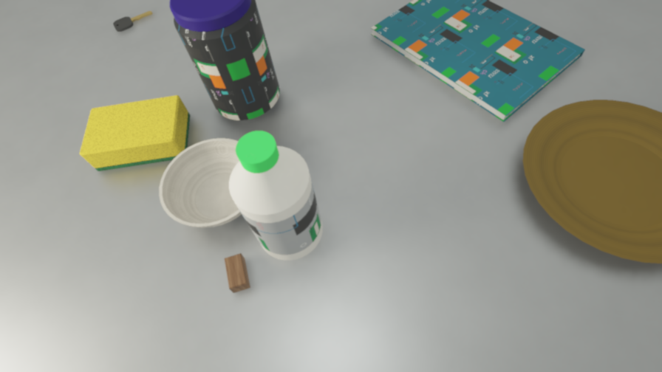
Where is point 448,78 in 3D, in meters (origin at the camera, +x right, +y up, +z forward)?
(0.145, 0.133, 0.496)

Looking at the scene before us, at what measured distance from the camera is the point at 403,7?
57.1 centimetres

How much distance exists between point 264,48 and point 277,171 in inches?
7.86

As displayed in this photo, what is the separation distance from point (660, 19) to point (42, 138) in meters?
0.820

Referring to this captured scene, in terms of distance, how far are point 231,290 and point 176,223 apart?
10.8cm

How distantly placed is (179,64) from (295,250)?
349 millimetres

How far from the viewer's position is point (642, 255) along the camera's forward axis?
0.356 m

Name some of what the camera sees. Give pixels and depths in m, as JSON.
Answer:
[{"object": "book", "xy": [479, 50], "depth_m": 0.512}, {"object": "sponge", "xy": [136, 133], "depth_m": 0.460}, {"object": "bowl", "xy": [201, 184], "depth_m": 0.453}, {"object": "bottle", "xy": [275, 196], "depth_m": 0.310}]

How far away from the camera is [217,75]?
1.422 ft

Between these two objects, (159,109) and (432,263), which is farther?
(159,109)

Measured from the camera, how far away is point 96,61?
0.589m

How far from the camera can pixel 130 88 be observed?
55.2cm

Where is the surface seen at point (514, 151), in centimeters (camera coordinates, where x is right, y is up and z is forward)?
(20.2, 3.8, 44.2)

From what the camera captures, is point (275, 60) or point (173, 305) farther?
point (275, 60)

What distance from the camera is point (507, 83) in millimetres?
480

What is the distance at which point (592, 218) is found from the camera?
15.25 inches

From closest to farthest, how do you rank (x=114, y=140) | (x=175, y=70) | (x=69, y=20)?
1. (x=114, y=140)
2. (x=175, y=70)
3. (x=69, y=20)

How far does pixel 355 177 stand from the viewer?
0.444 meters
